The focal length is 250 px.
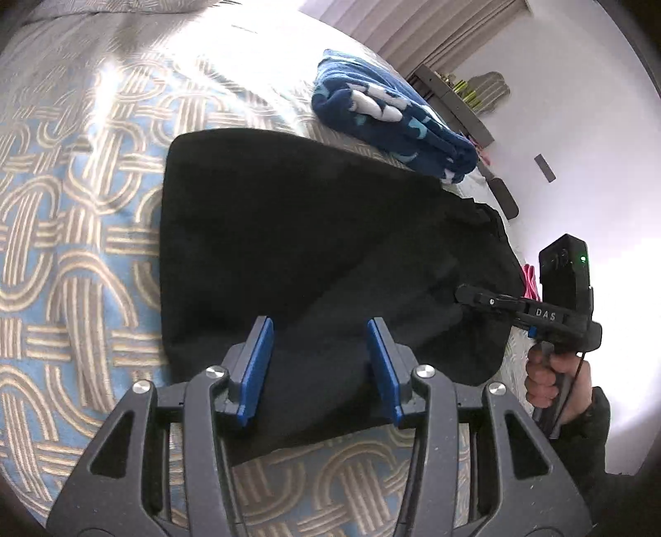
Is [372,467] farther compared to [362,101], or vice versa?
[362,101]

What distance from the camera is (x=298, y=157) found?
0.163 meters

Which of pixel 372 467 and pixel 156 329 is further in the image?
pixel 372 467

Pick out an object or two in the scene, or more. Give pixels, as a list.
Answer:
- patterned bedspread (74,231)

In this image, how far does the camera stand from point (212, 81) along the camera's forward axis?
0.610 feet

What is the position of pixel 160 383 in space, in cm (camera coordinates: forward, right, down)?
(8.2, -6.8, 5.1)

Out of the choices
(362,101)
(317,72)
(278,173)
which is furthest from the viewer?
(317,72)

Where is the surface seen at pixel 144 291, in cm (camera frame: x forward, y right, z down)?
(9.5, -8.1, 1.3)

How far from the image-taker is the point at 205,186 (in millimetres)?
131

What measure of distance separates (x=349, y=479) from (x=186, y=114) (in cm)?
27.5

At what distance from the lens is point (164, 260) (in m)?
0.106

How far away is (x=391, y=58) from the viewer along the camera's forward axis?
5.606 ft

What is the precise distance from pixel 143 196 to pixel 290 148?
0.101 metres

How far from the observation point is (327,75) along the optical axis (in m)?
0.249

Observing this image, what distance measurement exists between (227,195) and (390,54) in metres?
2.509

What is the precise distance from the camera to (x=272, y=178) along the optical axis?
152 millimetres

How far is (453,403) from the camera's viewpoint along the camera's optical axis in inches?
2.39

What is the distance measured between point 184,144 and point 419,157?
31.0 centimetres
